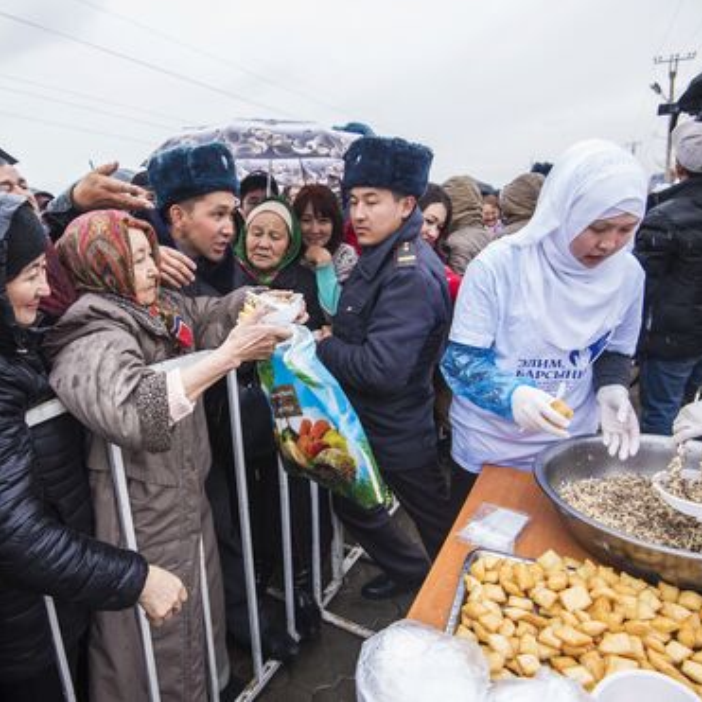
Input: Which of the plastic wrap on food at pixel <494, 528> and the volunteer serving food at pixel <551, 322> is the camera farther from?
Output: The volunteer serving food
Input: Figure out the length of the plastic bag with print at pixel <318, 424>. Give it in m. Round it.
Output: 0.4 m
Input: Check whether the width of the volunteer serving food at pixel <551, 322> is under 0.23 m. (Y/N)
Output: N
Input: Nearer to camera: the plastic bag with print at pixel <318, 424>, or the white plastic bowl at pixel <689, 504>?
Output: The white plastic bowl
